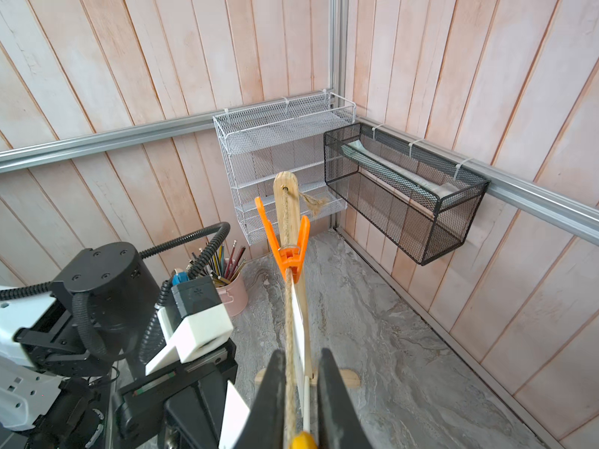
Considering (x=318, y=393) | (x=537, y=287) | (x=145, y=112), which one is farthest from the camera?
(x=145, y=112)

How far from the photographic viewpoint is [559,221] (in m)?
0.345

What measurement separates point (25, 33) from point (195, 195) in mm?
381

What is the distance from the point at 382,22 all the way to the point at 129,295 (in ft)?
2.076

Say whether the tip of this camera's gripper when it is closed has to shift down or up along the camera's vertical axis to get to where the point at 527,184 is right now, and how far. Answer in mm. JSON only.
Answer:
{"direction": "up", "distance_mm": 106}

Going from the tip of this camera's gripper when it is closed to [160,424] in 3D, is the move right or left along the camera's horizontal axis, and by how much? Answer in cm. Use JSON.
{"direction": "left", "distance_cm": 11.1}

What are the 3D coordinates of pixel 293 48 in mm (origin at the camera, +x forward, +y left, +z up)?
(597, 15, 395)

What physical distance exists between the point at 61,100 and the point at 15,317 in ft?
1.356

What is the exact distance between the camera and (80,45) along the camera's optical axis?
17.72 inches

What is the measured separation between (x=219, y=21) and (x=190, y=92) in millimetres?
146

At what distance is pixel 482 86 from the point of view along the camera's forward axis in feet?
1.312

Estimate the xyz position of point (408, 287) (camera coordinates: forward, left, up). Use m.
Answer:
(0.694, -0.302, -0.163)

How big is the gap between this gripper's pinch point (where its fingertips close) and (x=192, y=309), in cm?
12.0

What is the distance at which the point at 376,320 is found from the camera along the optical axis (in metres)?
0.640

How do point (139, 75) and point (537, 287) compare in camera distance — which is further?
point (139, 75)

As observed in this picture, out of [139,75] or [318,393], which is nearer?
[318,393]

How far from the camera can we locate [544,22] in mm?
318

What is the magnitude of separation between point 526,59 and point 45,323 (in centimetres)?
65.4

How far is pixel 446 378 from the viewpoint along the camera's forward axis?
1.731ft

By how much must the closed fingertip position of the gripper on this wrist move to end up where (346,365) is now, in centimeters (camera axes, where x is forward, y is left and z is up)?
(47.2, -10.3, -24.7)

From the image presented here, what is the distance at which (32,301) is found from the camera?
26.2 centimetres

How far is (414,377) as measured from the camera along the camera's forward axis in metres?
0.536

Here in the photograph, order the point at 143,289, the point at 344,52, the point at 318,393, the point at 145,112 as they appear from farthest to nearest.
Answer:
the point at 344,52 → the point at 145,112 → the point at 143,289 → the point at 318,393

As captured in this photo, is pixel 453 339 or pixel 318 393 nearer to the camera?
pixel 318 393

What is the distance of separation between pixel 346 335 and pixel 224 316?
1.622 feet

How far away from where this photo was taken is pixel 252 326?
661 millimetres

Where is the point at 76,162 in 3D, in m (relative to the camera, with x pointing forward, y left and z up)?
(0.526, 0.464, 0.119)
